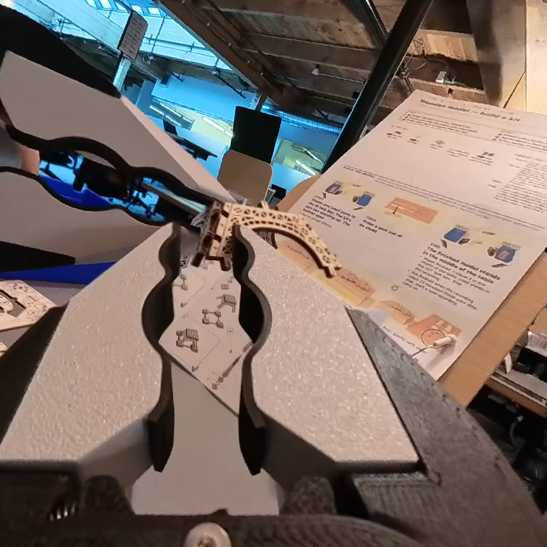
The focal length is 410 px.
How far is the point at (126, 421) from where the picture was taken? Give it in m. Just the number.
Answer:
0.066
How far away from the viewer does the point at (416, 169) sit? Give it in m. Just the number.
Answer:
0.596
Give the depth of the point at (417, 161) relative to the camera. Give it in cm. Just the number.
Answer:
60.5
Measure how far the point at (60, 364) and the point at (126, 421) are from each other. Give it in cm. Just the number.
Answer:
1.9
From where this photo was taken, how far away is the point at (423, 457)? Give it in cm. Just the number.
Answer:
7.0
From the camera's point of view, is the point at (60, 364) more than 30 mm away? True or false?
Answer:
True.
